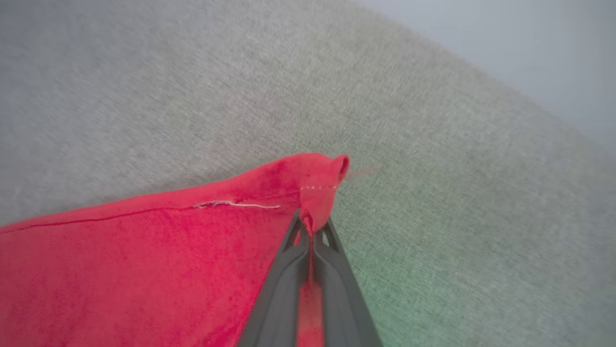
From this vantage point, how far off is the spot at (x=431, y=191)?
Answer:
~14.2 cm
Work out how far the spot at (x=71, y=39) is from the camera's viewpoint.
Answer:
~15.2 cm
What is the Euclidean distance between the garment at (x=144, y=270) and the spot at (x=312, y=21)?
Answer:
~18.1 cm
